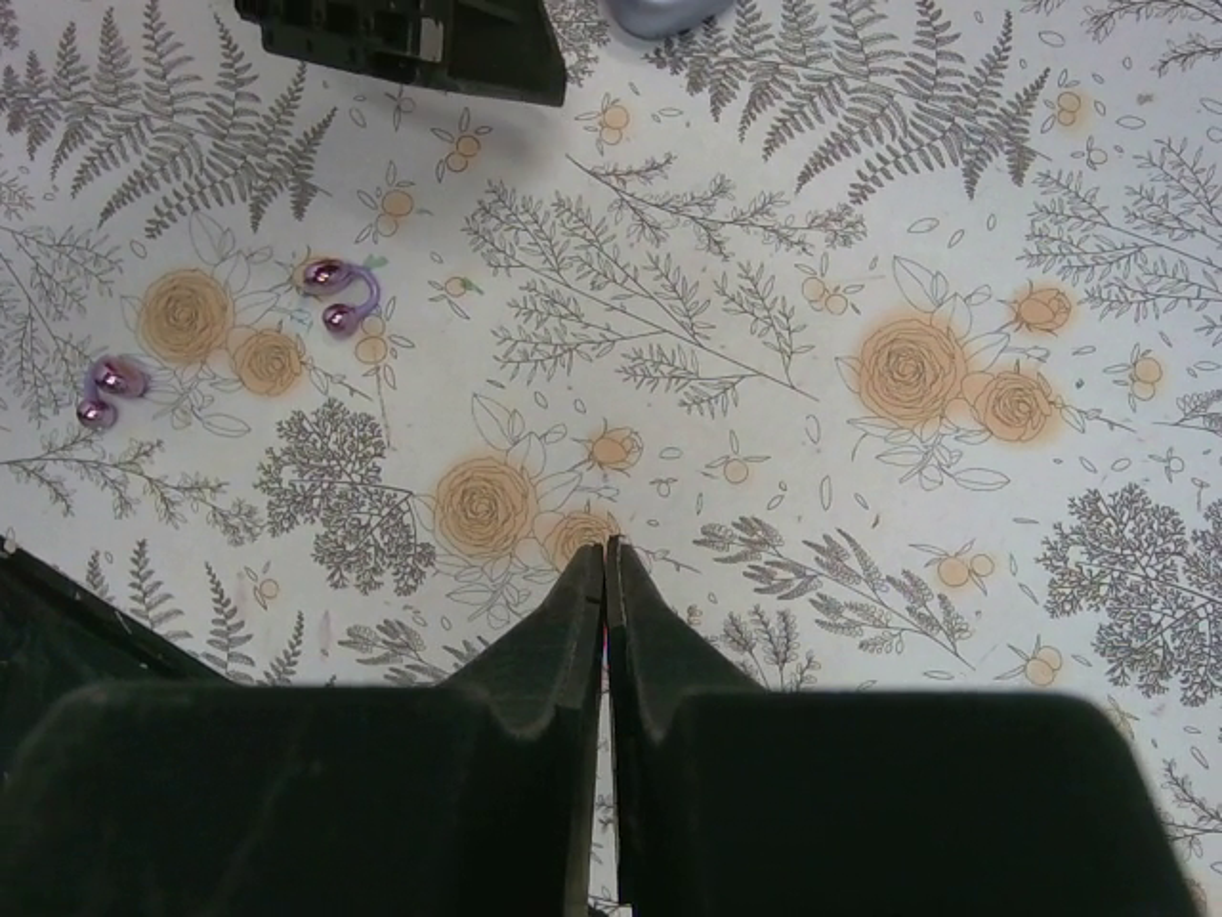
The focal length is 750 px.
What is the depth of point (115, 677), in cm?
29.6
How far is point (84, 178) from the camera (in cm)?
31.1
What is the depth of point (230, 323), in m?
0.30
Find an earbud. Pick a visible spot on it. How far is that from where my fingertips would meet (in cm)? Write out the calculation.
Where the fingertips would meet: at (604, 563), depth ~ 14.9 cm
Earbud: at (111, 373), depth ~ 29.1 cm
Ahead = object depth - fingertip depth = 29.1 - 14.9 = 14.2 cm
Right of the fingertips ~ -19.5 cm
Down from the fingertips ~ -5.6 cm
Total distance = sqrt(ahead**2 + right**2 + down**2) = sqrt(14.2**2 + (-19.5)**2 + (-5.6)**2) = 24.8 cm
